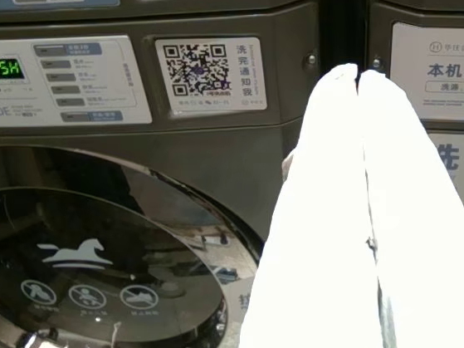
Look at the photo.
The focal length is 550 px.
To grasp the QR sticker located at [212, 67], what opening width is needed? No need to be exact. 100 millimeters
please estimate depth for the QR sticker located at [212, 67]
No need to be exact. 549 millimeters
